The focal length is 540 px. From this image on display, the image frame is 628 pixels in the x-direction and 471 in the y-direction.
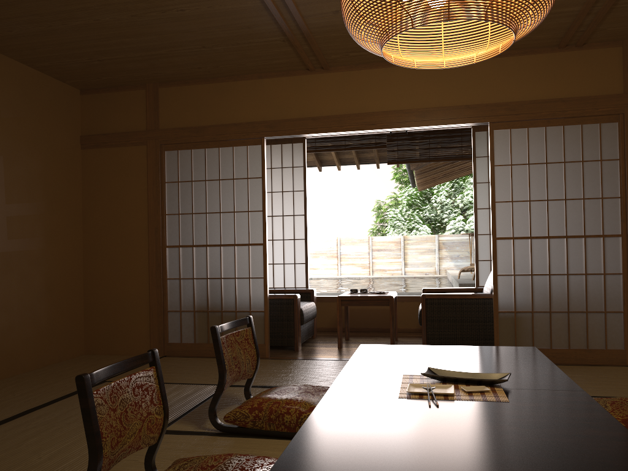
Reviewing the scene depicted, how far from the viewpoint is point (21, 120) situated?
173 inches

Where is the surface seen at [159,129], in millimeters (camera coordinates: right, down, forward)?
(-1416, -1073, 4973)

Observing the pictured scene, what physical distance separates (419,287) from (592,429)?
6.81 meters

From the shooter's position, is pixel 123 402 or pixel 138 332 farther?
pixel 138 332

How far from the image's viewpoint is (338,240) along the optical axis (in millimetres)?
12479

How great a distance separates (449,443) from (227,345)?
161 centimetres

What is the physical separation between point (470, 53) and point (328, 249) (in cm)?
1023

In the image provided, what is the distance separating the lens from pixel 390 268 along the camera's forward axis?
12.3 meters

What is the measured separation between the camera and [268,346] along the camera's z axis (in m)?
4.77

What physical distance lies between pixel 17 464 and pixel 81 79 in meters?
3.53

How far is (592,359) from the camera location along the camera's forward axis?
423 centimetres

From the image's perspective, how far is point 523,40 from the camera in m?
4.15

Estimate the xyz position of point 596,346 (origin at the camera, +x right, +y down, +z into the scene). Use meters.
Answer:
(3.78, 1.34, 7.28)

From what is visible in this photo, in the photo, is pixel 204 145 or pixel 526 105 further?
pixel 204 145

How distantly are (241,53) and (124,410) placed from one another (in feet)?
10.4

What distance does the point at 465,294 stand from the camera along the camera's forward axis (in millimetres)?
4754

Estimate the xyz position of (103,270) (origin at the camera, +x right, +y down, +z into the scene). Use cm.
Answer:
(-196, 22, 509)

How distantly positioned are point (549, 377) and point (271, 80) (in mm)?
3445

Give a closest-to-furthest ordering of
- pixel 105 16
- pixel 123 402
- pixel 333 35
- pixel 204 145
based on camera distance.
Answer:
pixel 123 402, pixel 105 16, pixel 333 35, pixel 204 145

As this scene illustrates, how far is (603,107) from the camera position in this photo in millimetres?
4195

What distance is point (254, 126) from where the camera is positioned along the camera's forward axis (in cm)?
478

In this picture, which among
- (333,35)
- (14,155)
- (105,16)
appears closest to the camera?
(105,16)

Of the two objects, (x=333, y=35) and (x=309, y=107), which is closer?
(x=333, y=35)
